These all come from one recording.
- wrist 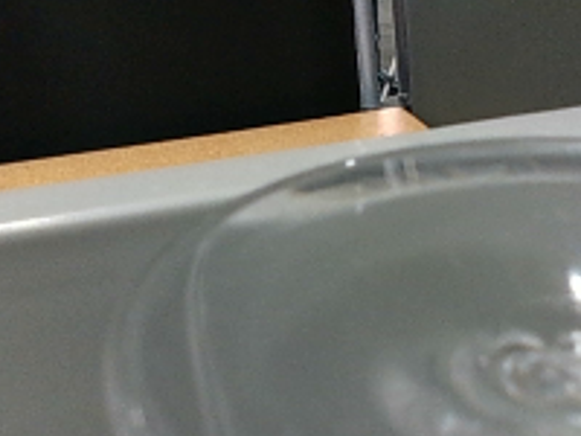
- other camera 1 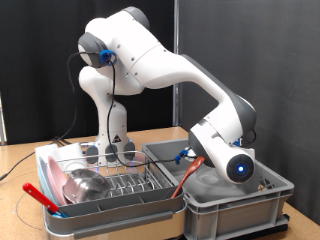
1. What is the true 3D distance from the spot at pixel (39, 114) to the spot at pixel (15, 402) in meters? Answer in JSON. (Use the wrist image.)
{"result_m": 0.638}
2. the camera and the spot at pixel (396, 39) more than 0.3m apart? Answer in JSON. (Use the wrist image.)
{"result": true}
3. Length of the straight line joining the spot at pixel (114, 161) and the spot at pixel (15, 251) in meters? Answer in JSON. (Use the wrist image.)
{"result_m": 0.552}
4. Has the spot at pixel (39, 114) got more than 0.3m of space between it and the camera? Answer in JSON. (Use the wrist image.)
{"result": true}
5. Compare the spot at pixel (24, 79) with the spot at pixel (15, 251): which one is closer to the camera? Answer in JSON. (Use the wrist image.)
{"result": "spot at pixel (15, 251)"}
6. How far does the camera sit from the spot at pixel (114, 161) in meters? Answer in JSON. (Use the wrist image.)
{"result_m": 0.678}
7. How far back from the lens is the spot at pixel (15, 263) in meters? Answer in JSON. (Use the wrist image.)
{"result_m": 0.136}
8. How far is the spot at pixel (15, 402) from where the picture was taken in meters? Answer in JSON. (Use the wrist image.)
{"result_m": 0.143}
